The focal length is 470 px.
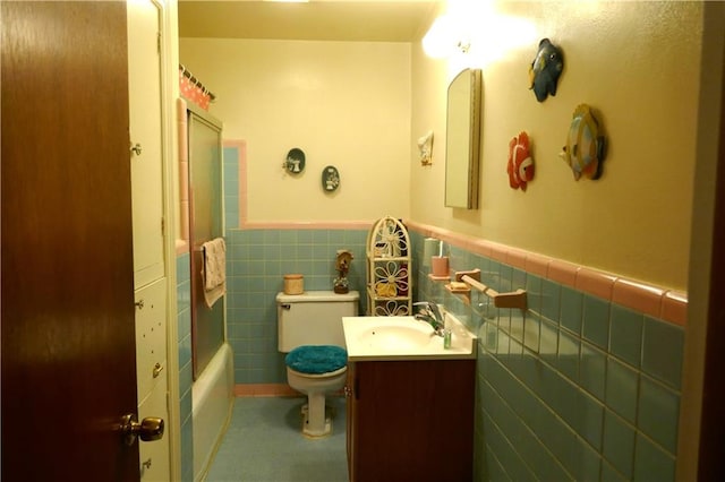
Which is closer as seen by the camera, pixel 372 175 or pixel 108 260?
pixel 108 260

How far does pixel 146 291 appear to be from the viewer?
1574 millimetres

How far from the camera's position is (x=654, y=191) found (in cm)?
83

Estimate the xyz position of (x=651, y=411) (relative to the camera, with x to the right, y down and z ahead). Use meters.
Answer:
(0.50, 0.30, 0.82)

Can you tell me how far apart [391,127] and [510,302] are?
7.29 feet

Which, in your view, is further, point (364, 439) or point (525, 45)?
point (364, 439)

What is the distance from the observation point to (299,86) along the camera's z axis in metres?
3.28

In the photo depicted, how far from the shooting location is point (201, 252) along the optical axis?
2584mm

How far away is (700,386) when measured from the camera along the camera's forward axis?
2.09 feet

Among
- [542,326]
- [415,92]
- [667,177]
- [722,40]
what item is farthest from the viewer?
[415,92]

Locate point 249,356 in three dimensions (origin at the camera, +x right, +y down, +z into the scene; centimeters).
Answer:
(-81, 83, 338)

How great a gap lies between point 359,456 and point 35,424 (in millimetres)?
1416

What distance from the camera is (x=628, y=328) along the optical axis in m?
0.88

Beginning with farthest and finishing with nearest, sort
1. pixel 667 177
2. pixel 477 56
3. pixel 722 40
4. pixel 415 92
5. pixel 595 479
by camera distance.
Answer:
pixel 415 92, pixel 477 56, pixel 595 479, pixel 667 177, pixel 722 40

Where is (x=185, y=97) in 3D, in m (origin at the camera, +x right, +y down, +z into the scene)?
(-0.89, -0.72, 2.36)

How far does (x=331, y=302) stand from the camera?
126 inches

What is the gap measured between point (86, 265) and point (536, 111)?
1154 mm

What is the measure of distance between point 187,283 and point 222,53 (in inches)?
74.1

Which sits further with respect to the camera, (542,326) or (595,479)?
(542,326)

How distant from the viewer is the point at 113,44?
3.08 feet

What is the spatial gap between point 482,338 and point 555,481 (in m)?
0.63

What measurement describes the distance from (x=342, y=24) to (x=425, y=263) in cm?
163

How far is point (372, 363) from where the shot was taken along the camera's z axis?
1831mm
